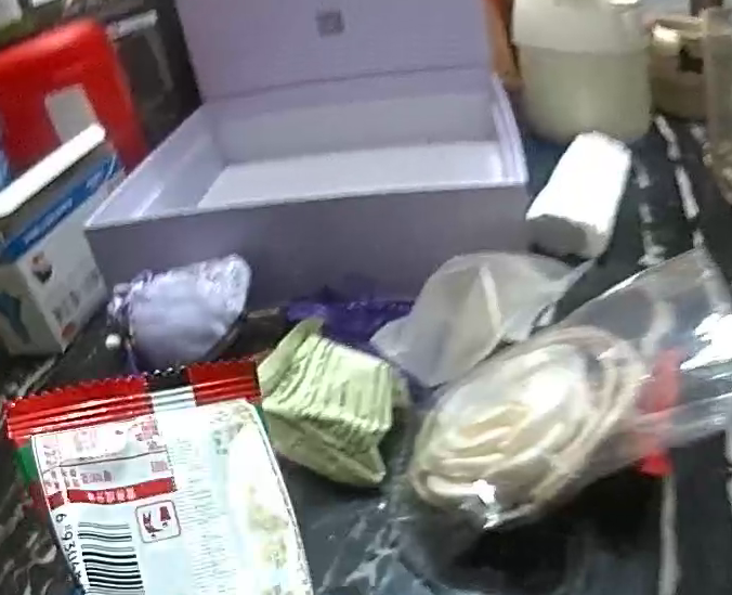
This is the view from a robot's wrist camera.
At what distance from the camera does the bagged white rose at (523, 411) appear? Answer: The range from the camera to the bagged white rose at (523, 411) is 7.5 in.
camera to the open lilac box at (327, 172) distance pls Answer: The open lilac box at (327, 172) is at a depth of 18.7 in.
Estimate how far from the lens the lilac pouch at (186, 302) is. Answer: The depth of the lilac pouch at (186, 302) is 11.3 in.
